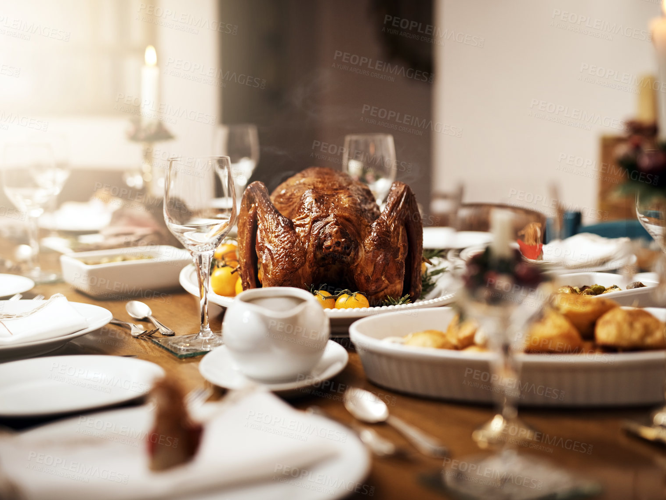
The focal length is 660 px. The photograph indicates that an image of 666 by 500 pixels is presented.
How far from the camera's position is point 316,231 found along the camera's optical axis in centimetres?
117

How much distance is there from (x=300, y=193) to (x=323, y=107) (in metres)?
4.22

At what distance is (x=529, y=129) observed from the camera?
471 centimetres

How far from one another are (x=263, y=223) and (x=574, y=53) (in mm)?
3825

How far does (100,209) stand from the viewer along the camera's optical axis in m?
2.22

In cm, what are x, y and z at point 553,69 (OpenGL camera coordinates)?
(153, 125, -452)

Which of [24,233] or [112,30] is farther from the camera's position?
[112,30]

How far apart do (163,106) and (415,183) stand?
7.15ft

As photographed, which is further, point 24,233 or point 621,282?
point 24,233

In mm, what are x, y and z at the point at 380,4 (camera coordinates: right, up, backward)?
(369, 1915, -5122)

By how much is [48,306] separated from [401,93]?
473 centimetres

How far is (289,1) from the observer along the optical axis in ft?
16.2

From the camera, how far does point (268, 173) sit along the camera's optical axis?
5.10 m

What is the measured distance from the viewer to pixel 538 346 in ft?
2.41

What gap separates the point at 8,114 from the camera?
16.0 feet

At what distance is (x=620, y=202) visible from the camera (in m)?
3.96

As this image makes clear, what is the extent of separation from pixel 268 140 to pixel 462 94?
63.6 inches

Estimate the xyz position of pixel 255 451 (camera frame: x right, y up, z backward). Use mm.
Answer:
(-63, -165, -539)

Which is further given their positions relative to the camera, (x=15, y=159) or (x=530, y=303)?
(x=15, y=159)

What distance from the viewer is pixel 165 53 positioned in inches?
208

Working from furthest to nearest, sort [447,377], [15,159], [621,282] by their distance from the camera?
[15,159]
[621,282]
[447,377]

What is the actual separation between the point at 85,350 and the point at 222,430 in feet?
1.80

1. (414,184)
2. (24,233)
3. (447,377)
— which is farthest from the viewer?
(414,184)
